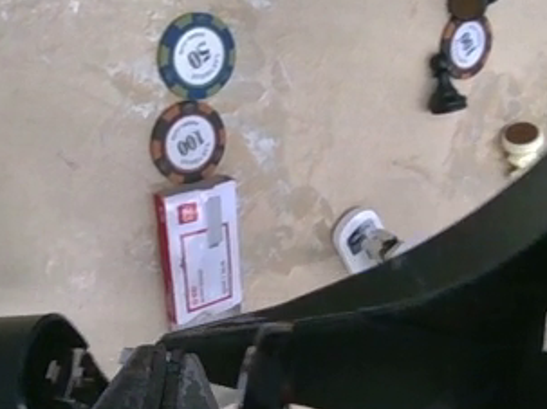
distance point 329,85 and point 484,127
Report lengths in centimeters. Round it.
13 cm
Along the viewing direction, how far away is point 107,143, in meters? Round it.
0.35 m
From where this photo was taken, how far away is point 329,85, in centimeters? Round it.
41 cm
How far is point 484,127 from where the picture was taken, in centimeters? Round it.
49 cm
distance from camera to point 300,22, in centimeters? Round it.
39 cm
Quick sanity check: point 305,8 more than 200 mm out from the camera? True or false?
true
